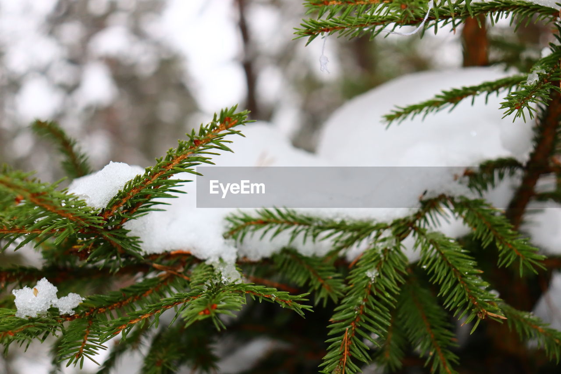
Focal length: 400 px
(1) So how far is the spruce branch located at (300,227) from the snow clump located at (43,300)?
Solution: 0.181 meters
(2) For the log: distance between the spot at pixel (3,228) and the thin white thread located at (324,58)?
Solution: Somewhere around 0.217 meters.
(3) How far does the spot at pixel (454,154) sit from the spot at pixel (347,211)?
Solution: I'd say 0.102 meters.
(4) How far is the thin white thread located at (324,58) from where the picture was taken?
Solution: 0.267 meters from the camera.
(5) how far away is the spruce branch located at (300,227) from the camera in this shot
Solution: Its depth is about 0.318 meters.
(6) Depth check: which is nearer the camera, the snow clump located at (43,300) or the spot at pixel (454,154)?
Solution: It looks like the snow clump located at (43,300) is nearer.
